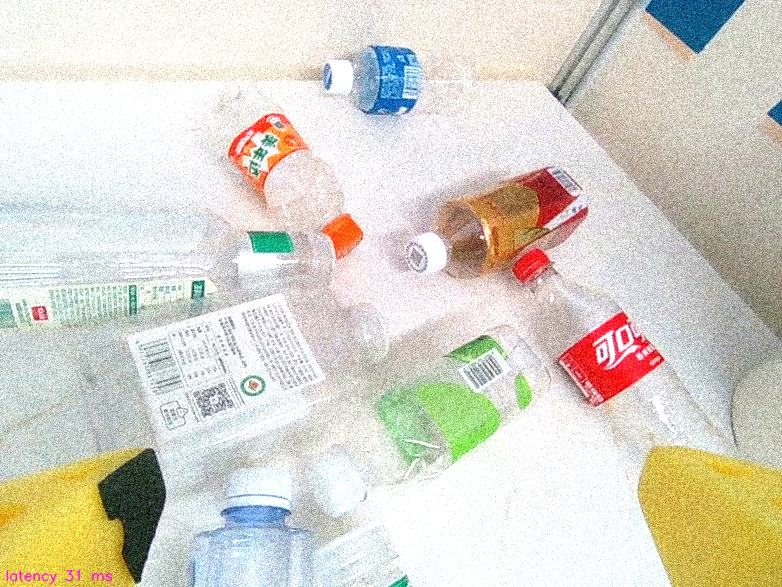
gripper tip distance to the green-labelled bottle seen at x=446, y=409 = 7.0 in
